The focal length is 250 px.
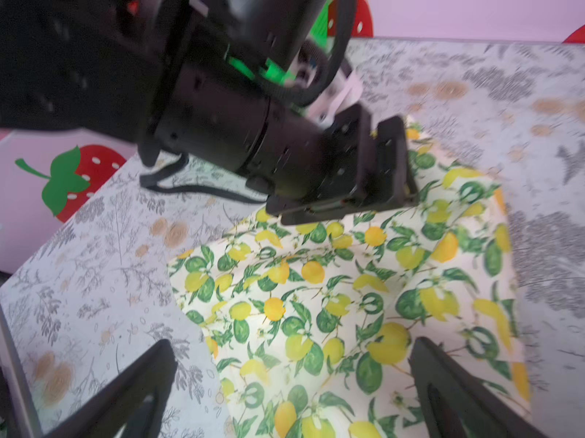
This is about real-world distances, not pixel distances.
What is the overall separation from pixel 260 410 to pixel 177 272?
0.529 ft

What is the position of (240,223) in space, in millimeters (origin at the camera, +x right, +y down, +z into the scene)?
(-69, 6, 326)

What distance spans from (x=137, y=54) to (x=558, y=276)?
32.2cm

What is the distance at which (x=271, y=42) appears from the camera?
10.0cm

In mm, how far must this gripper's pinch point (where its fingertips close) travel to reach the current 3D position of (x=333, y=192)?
99

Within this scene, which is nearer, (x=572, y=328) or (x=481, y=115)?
(x=572, y=328)

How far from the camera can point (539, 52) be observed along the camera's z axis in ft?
1.084

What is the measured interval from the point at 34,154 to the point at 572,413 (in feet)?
2.452

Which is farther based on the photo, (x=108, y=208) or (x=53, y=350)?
(x=108, y=208)

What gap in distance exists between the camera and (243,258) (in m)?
0.282

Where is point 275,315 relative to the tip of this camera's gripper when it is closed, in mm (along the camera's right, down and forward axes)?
(-19, 44, 161)

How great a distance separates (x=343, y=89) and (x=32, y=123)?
0.205m

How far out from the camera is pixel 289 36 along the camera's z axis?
0.103 m

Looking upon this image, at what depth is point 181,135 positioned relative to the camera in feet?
0.394

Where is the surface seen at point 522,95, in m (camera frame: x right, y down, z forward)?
(0.290, -0.145, 0.305)

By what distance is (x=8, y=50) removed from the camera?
70mm

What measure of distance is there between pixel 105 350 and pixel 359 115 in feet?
1.214

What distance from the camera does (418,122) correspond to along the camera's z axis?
33.0 centimetres

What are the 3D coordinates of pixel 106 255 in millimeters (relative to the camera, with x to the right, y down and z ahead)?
(-288, 53, 382)

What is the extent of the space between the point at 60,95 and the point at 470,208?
0.244 m

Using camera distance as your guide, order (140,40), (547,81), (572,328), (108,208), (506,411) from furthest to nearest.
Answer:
(108,208), (547,81), (572,328), (140,40), (506,411)

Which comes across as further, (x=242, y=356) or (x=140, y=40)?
(x=242, y=356)

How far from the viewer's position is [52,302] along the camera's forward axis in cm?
36.5

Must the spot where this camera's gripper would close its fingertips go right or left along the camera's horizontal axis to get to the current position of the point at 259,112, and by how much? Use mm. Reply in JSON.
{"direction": "left", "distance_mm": 19}

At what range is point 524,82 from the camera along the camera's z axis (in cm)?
31.4

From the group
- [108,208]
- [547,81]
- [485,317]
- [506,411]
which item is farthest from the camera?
[108,208]

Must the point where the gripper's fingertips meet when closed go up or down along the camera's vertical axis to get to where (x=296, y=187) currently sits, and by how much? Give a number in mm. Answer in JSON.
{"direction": "up", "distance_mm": 69}
